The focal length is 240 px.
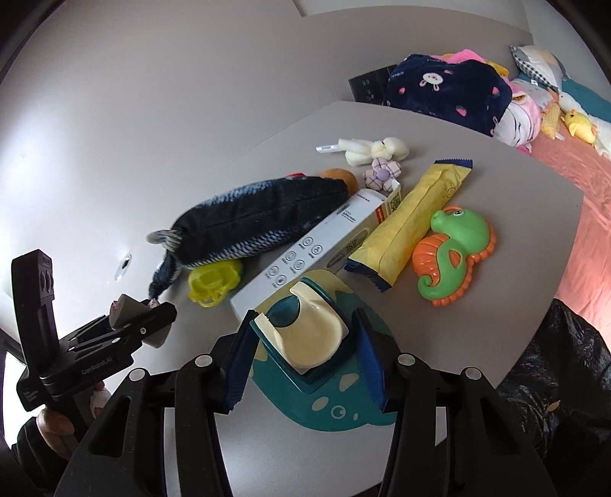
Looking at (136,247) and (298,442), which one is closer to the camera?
(298,442)

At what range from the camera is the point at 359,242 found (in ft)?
0.59

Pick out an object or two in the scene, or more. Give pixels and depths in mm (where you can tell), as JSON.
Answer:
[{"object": "grey table", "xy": [477, 329], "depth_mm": 114}, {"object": "black trash bag", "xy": [554, 382]}, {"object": "white box", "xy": [317, 249], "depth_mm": 169}]

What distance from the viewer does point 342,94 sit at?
0.43 meters

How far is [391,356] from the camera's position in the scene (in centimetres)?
7.8

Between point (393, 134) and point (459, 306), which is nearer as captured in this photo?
point (459, 306)

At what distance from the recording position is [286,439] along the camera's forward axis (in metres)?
0.12

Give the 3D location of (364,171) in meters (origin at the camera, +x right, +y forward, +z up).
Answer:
(0.065, 0.243, 0.096)

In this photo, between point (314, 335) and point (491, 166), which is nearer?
point (314, 335)

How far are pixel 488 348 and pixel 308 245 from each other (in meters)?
0.15

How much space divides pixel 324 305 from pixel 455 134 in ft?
0.95

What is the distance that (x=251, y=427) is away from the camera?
0.431ft

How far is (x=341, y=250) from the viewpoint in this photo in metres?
0.17

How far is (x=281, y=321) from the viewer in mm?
96

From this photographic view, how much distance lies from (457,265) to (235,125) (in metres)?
0.43

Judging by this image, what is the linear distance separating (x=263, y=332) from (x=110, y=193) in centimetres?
45.0

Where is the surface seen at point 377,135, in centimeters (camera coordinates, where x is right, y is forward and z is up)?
(9.8, 28.1, 16.6)

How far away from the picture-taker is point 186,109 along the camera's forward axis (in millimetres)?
313
